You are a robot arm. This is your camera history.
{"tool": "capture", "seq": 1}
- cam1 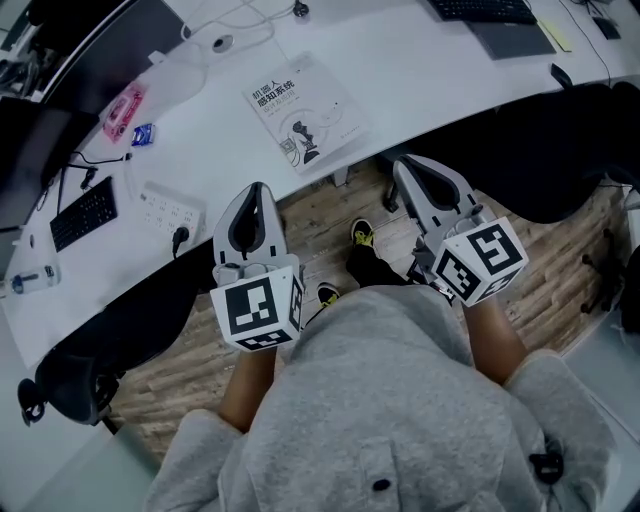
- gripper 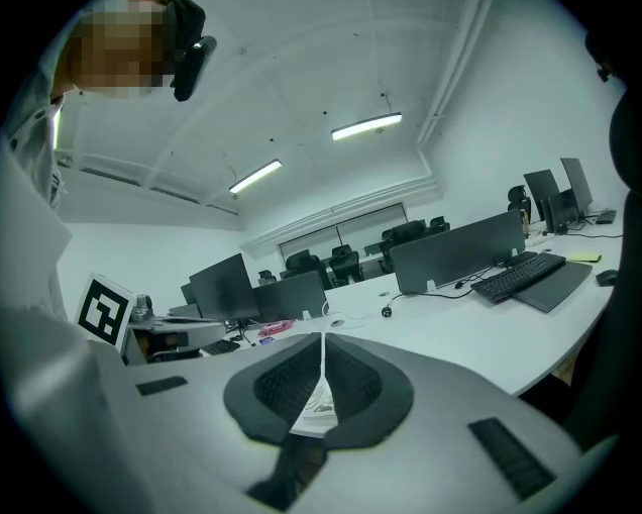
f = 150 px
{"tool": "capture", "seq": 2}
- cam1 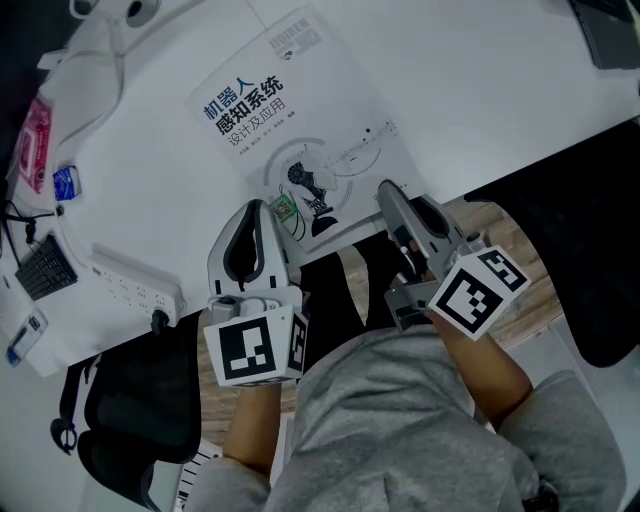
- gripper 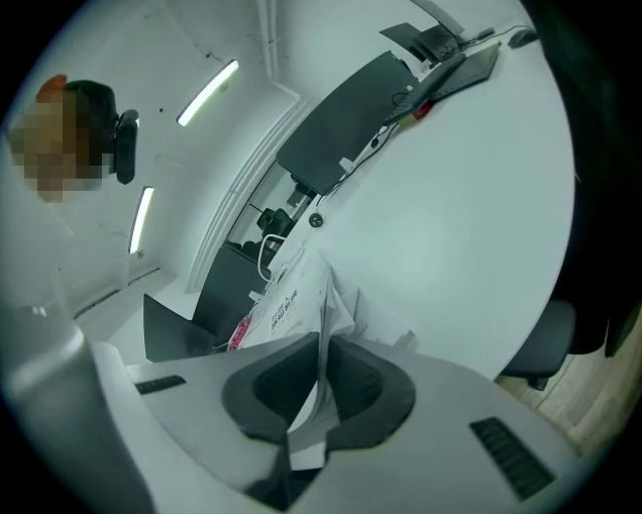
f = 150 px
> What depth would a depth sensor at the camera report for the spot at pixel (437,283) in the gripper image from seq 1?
0.61 m
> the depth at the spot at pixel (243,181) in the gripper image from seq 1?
2.53 m
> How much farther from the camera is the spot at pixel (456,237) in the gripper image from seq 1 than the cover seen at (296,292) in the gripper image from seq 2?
0.30 m
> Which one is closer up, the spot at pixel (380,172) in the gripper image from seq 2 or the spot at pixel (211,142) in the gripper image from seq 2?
the spot at pixel (380,172) in the gripper image from seq 2
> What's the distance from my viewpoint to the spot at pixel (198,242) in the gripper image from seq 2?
2.88 m
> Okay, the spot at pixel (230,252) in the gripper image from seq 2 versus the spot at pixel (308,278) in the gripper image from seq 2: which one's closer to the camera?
the spot at pixel (308,278) in the gripper image from seq 2
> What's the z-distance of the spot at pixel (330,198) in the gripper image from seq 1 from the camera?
3.41 m
